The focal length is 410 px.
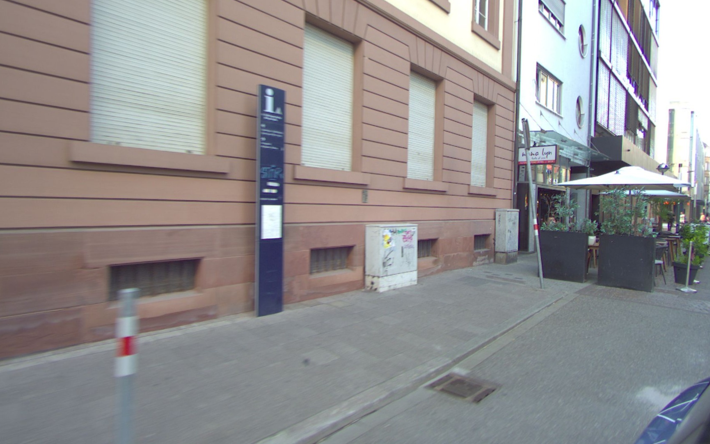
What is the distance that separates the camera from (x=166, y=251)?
14.5ft

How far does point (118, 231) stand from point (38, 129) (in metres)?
1.11

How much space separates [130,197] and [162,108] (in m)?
1.11

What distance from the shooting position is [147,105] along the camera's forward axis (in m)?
4.48

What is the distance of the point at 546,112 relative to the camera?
13876 mm

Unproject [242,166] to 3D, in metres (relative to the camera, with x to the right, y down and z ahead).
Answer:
(-1.44, -0.69, 5.14)

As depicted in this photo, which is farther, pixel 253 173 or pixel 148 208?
pixel 253 173

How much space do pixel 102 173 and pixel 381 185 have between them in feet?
14.7

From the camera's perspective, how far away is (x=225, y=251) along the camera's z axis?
496 cm

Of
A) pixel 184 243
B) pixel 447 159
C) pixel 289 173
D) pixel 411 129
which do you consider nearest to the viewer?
pixel 184 243

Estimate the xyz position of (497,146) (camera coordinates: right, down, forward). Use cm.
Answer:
(382, -195, 1099)

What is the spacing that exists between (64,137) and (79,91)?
17.8 inches

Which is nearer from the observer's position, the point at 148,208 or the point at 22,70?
the point at 22,70

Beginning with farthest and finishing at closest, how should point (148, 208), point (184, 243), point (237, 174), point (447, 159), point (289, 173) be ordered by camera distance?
point (447, 159) → point (289, 173) → point (237, 174) → point (184, 243) → point (148, 208)

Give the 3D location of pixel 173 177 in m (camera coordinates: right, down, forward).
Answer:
(-2.04, -0.49, 4.51)

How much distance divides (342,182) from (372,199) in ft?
2.72

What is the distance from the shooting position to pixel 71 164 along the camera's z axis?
3762mm

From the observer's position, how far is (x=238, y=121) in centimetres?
506

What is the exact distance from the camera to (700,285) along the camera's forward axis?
28.2 feet

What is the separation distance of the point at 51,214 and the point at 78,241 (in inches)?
12.8

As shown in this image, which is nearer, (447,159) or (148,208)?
(148,208)

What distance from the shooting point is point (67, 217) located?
3761 mm

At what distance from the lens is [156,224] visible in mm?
4405
